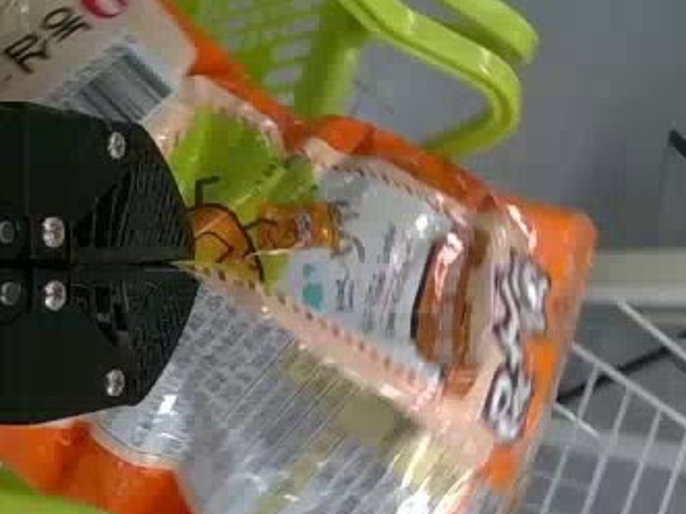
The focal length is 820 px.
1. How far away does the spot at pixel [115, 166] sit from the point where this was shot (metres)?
0.152 metres
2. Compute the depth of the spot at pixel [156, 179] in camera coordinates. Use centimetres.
16.0 centimetres
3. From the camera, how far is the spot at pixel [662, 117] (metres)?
2.017 metres
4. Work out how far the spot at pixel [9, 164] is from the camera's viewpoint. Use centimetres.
13.6 centimetres
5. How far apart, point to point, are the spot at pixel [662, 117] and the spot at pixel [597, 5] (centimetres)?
33.8 centimetres
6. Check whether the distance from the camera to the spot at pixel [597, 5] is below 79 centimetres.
No
